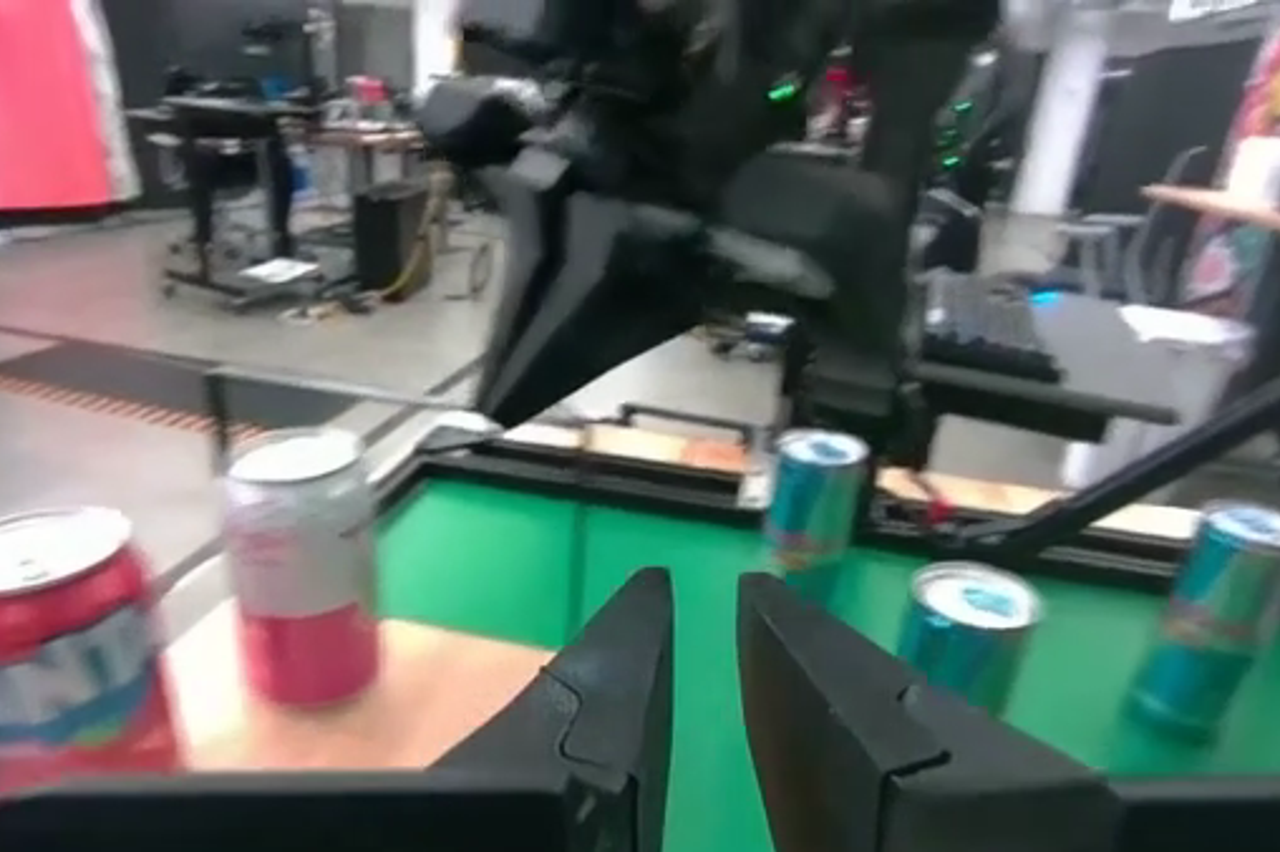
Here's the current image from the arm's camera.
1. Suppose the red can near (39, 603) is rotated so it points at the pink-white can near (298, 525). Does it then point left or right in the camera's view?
right
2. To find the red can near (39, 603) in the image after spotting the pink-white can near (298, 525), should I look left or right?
left
